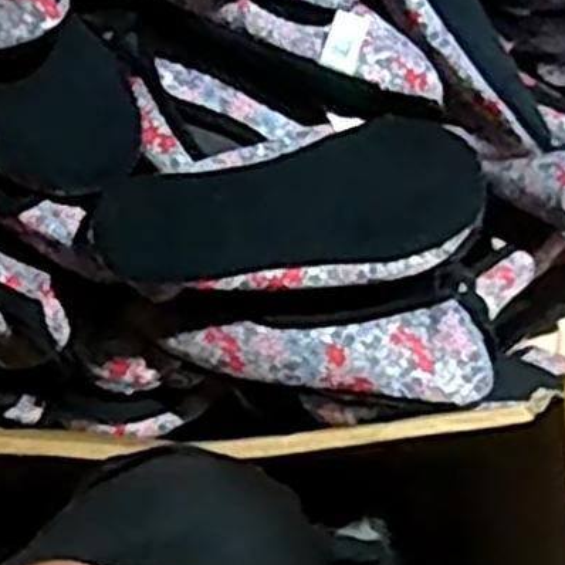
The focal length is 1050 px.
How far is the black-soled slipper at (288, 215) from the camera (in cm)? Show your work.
Opposite edges: (99, 259), (480, 170)
True size parallel to the image plane ≈ 24.2 cm
Size in the image = √((480 − 99)² + (259 − 170)²) = 391 px
Distance = focal length × true size ÷ size in the image = 1050 × 24.2 ÷ 391 = 65.0 cm
